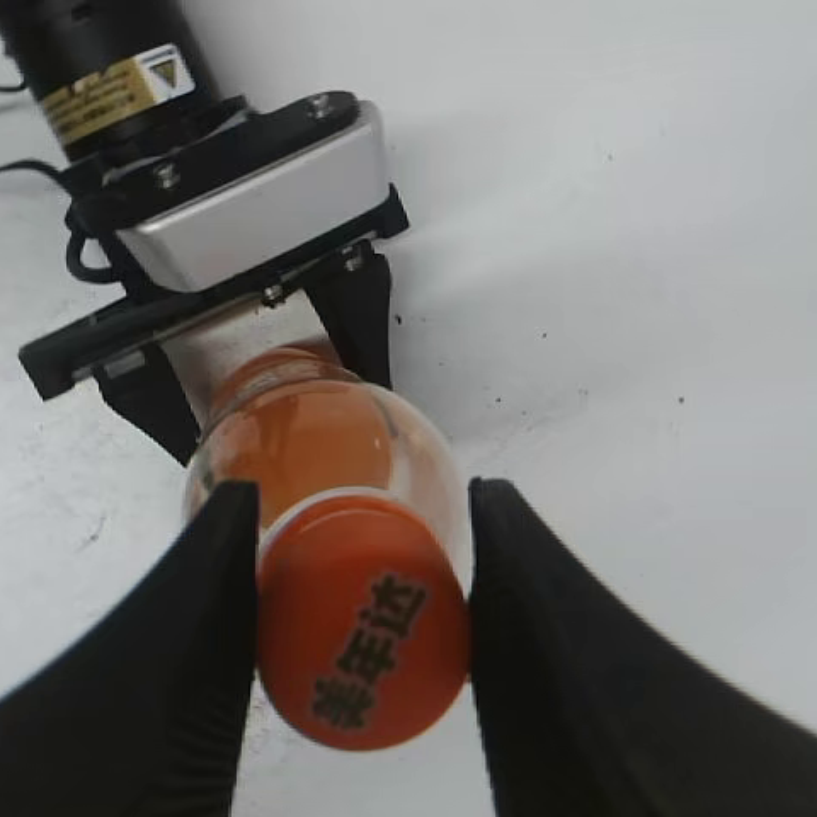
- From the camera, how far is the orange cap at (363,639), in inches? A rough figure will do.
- 4 inches
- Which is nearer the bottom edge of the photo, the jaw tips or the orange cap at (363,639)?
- the orange cap at (363,639)
